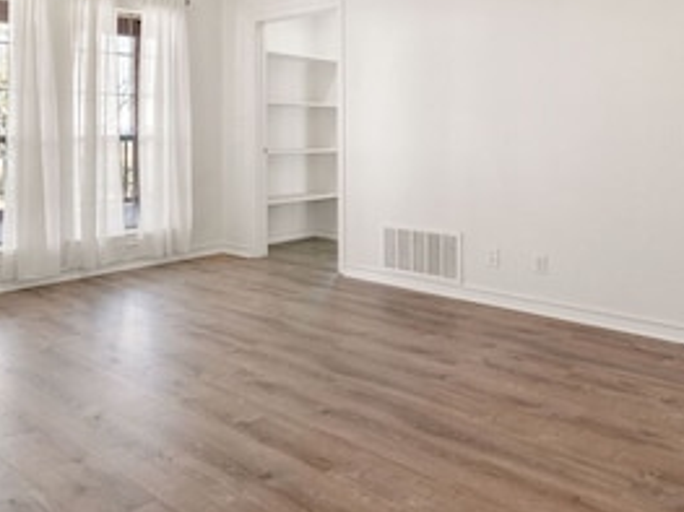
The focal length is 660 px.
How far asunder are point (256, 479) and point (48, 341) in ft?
6.57

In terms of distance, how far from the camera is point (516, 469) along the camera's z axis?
2.59 m

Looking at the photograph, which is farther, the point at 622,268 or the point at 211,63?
the point at 211,63

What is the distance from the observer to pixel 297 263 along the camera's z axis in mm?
6140

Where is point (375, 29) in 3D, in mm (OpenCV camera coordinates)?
(266, -1830, 5081)

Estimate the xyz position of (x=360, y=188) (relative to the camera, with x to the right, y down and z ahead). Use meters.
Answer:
(0.14, -0.59, 5.40)

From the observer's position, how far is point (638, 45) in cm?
385

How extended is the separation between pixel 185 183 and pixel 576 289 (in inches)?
135

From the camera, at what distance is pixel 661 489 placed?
8.15 ft

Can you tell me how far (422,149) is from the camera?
4.96 metres

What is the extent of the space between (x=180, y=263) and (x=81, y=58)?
200 centimetres

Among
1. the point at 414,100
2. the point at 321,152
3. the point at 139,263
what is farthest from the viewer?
the point at 321,152

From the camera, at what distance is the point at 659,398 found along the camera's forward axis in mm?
3227

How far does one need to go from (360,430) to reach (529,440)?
664 mm

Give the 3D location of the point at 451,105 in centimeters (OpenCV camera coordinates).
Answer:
(79, -113, 475)

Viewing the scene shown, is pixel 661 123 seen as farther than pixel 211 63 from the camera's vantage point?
No

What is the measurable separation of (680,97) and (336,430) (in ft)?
8.81

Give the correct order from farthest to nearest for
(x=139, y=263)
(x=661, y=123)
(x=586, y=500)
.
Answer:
(x=139, y=263) → (x=661, y=123) → (x=586, y=500)

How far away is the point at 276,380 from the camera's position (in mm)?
3359

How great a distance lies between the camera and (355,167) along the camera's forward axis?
5.40m

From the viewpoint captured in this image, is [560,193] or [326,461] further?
[560,193]

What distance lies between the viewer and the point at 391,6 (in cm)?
495

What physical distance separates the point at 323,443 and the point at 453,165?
8.67ft
